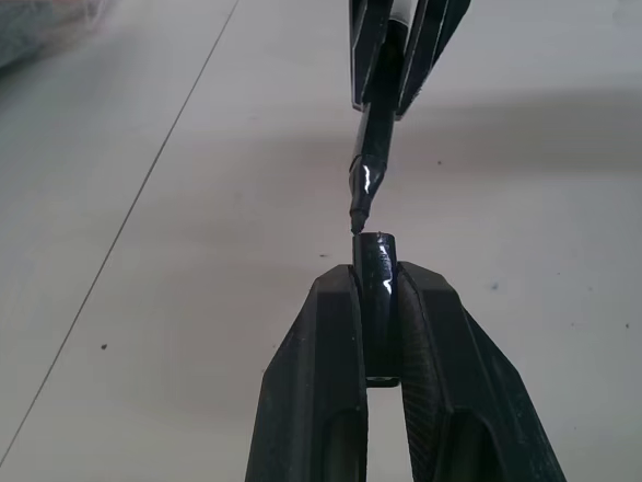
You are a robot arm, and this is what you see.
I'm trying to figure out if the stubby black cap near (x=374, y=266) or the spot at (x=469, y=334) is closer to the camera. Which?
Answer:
The spot at (x=469, y=334).
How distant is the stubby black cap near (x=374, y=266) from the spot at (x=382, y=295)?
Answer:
Roughly 0.3 inches.
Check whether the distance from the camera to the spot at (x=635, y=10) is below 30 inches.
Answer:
Yes.
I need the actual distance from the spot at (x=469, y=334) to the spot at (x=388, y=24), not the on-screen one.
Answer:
Roughly 3.5 inches.
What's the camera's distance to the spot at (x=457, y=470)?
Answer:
Roughly 2.4 inches.
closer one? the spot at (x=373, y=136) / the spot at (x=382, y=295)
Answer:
The spot at (x=382, y=295).
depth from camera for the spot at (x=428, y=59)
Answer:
Roughly 4.6 inches.
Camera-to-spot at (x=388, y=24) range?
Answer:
Roughly 4.6 inches.
